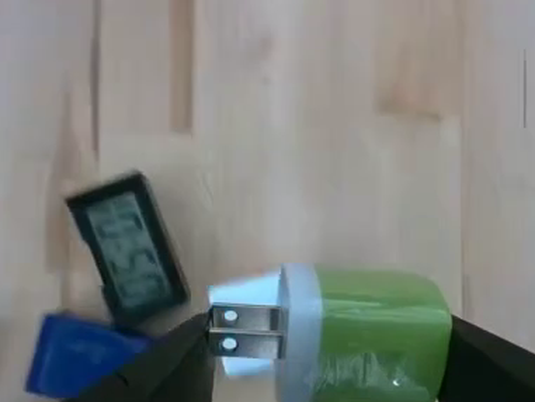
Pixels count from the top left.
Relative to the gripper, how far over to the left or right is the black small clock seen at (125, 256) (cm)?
left by 7.8 centimetres

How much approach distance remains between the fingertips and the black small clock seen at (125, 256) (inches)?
approx. 3.3 inches

